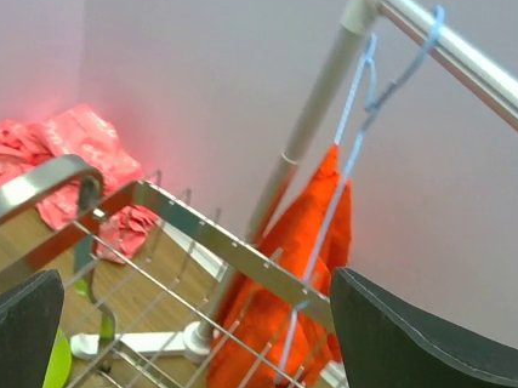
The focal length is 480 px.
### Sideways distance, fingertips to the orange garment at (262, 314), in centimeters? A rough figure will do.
Right by 5 cm.

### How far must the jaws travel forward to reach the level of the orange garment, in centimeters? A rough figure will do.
Approx. 13 cm.

